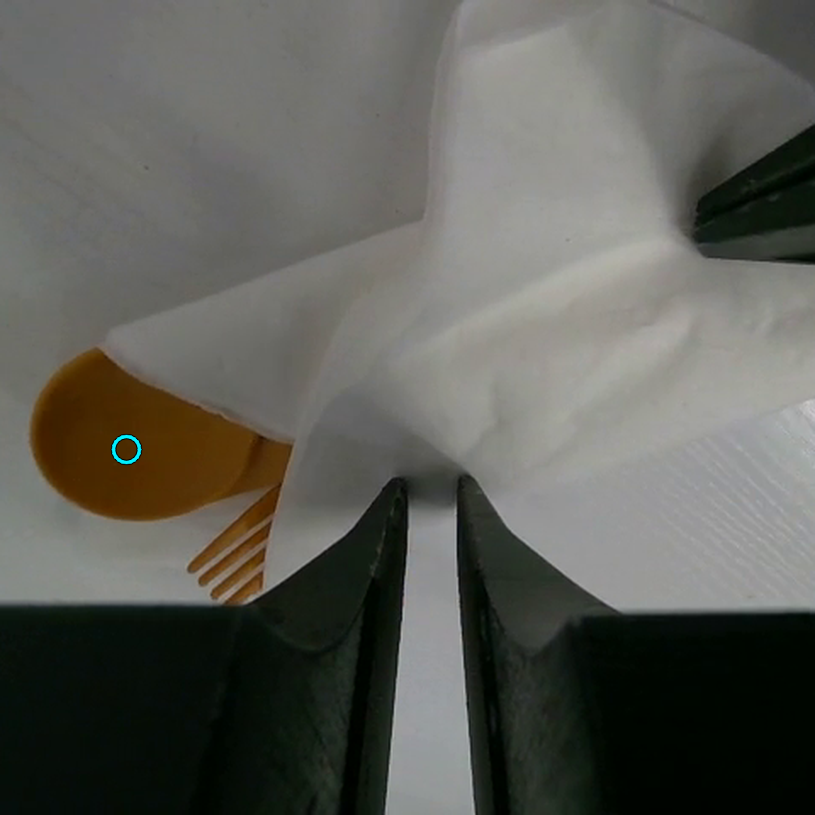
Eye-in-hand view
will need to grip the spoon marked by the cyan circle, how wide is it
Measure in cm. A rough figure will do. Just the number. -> 5
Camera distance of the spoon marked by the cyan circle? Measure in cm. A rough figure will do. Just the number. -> 16
